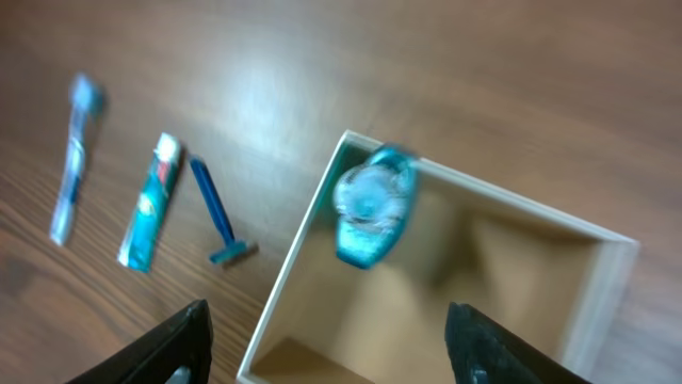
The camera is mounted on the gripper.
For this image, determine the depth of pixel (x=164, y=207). 14.5 inches
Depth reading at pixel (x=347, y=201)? 7.6 inches
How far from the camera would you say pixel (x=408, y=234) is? 12.8 inches
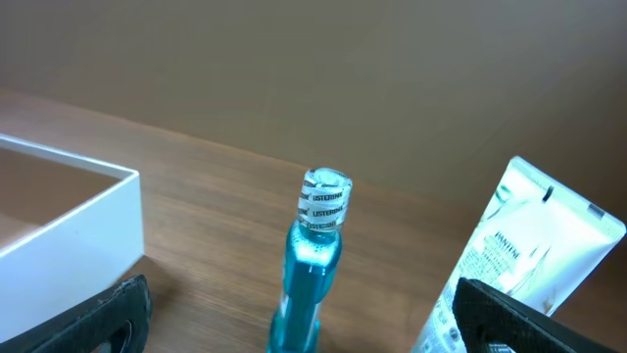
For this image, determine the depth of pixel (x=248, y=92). 23.6 inches
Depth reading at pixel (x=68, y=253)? 9.4 inches
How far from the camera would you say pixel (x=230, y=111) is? 24.5 inches
